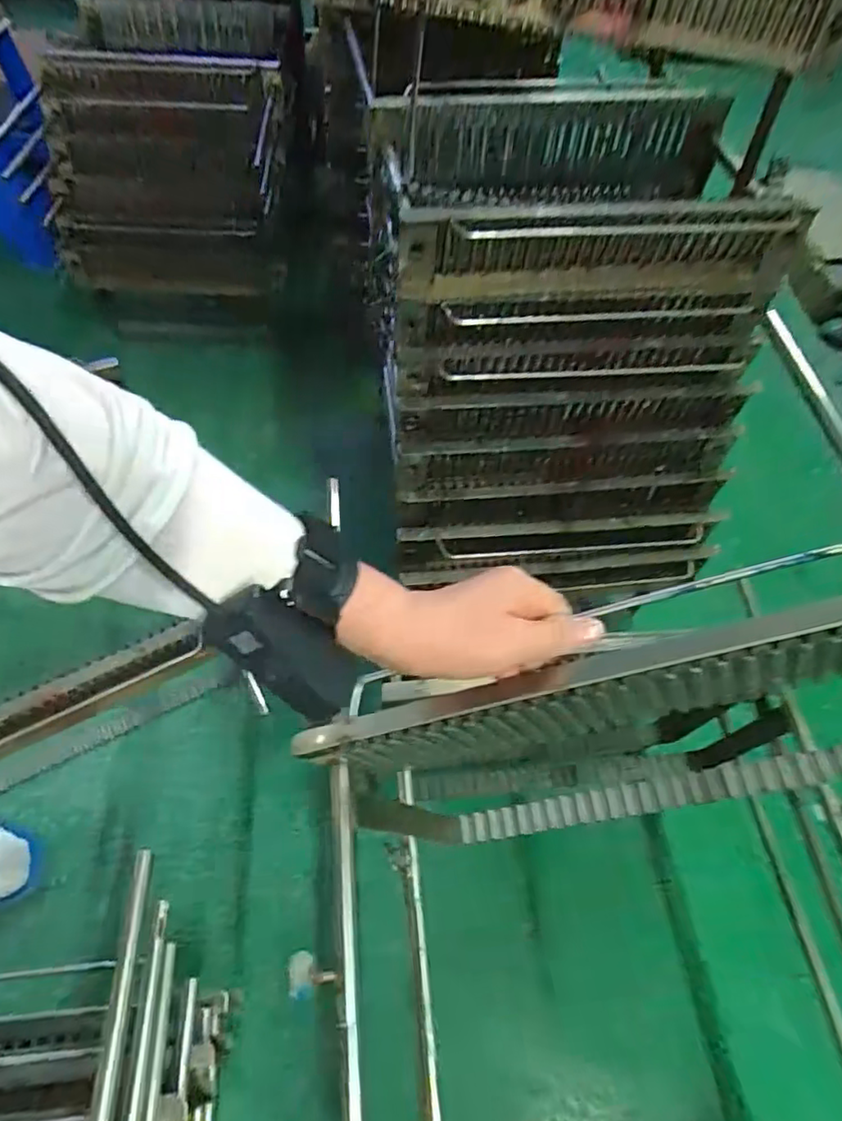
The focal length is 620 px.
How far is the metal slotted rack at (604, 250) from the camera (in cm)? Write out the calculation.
Edges: (397, 250), (796, 250)
Actual size ≈ 37.4 cm
Size in the image = 796 - 397 = 399 px
Distance from the camera = focal length × actual size / size in the image = 620 × 37.4 / 399 = 58.1 cm
